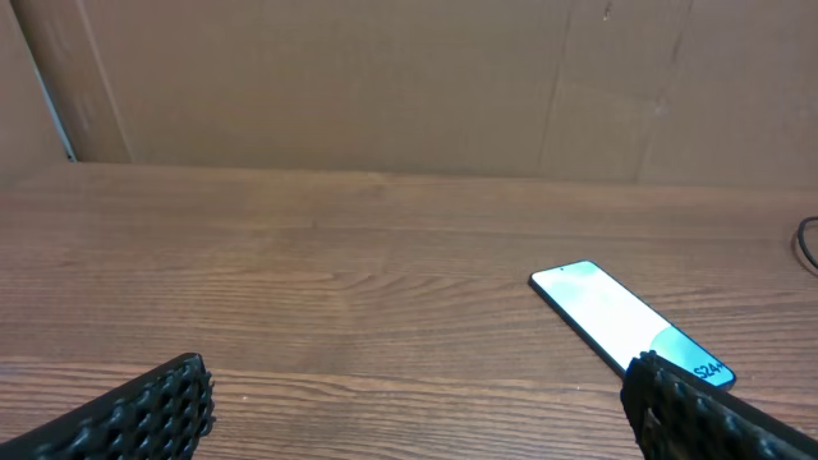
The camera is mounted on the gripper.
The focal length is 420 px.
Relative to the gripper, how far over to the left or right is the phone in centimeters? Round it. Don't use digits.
right: seventeen centimetres
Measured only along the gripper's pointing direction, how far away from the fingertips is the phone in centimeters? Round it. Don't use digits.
twenty-one centimetres
